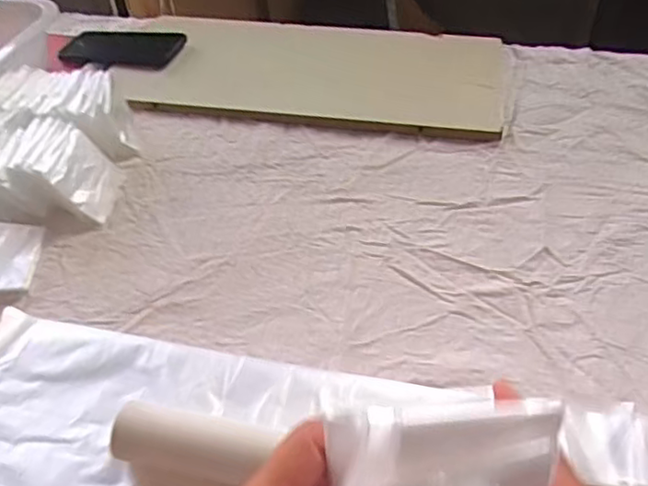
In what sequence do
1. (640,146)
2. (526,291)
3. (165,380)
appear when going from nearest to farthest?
(165,380) < (526,291) < (640,146)

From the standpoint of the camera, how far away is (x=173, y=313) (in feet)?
1.73

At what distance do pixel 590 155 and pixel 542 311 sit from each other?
9.32 inches

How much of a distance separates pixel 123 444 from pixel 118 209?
0.29 meters

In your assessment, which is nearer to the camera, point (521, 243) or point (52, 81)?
point (521, 243)

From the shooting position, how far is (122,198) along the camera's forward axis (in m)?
0.64

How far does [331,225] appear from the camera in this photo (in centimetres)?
60.6

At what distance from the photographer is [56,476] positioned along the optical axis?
1.371 feet

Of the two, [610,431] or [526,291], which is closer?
[610,431]

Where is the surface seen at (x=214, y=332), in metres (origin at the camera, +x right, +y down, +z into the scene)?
(-0.090, 0.074, 0.514)

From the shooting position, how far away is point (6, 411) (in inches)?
17.86

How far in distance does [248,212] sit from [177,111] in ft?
0.70

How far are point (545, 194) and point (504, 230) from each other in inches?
2.85

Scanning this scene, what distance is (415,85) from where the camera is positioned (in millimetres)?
807

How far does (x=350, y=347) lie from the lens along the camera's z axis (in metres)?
0.50

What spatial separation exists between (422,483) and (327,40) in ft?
2.49

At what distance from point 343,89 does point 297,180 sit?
21.9 cm

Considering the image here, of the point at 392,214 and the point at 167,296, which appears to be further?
the point at 392,214

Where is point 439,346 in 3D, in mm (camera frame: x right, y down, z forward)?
(92, 83, 499)

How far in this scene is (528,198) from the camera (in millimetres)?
621

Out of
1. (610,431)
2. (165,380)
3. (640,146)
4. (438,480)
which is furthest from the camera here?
(640,146)

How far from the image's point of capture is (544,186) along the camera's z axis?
0.64m

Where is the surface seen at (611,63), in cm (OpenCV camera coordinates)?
(37.3, -23.2, 80.9)
